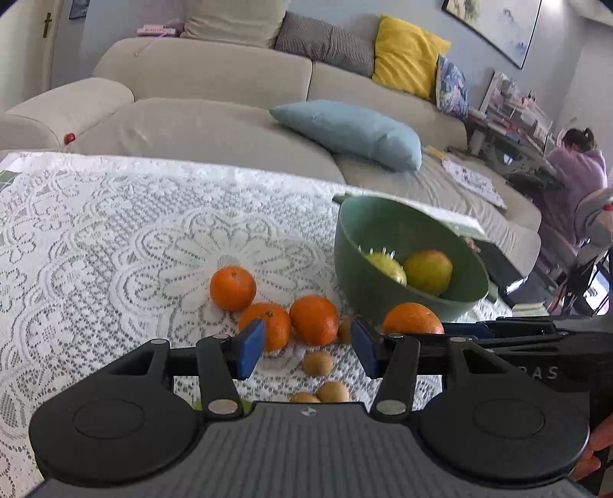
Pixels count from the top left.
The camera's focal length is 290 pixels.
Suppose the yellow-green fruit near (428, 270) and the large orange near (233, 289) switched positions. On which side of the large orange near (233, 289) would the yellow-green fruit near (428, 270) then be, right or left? Left
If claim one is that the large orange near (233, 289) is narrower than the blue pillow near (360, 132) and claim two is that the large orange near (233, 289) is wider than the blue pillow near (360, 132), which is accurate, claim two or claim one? Claim one
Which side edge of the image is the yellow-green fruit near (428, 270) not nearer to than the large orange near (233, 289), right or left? Left
